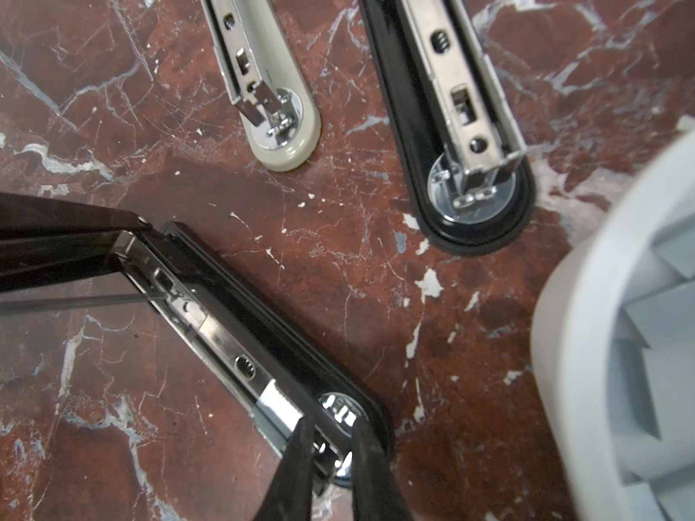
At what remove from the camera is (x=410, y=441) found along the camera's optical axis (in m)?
0.116

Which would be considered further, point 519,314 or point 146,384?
point 146,384

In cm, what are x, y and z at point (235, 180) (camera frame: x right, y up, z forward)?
(-6.1, 4.0, 15.4)

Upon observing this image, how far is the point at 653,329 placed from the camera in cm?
9.5

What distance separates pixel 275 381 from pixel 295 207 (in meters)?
0.075

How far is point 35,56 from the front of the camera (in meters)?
0.227

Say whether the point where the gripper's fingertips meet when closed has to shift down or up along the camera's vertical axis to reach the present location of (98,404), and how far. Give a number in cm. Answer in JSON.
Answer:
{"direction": "down", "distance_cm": 2.9}

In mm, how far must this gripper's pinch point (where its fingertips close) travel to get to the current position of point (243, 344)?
45

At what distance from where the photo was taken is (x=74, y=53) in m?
0.211

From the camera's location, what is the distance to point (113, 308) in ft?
0.558

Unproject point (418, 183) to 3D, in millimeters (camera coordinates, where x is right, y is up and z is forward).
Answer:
(28, 29, 118)

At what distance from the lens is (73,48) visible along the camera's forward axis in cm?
21.2

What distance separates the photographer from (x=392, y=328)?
123mm

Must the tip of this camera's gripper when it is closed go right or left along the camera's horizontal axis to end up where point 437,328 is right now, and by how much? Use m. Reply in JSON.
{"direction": "right", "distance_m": 0.042}

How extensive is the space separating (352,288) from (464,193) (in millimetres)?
57

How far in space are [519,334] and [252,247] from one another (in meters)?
0.120

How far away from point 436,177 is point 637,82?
72 mm

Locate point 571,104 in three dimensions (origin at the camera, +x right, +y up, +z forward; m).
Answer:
(0.081, 0.054, 0.114)

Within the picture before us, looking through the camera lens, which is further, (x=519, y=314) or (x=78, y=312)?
(x=78, y=312)

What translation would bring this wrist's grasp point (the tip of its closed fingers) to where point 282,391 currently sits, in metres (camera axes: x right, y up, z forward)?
(-0.017, 0.006, 0.014)

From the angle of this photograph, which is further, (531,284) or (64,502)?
(64,502)

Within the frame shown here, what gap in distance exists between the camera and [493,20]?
125 mm

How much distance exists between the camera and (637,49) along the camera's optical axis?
0.110 m

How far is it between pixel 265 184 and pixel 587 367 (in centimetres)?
13.8

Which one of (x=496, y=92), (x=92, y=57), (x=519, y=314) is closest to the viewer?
(x=496, y=92)

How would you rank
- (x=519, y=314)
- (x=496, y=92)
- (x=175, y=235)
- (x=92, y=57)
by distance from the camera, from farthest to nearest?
(x=92, y=57), (x=175, y=235), (x=519, y=314), (x=496, y=92)

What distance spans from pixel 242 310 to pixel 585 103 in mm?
154
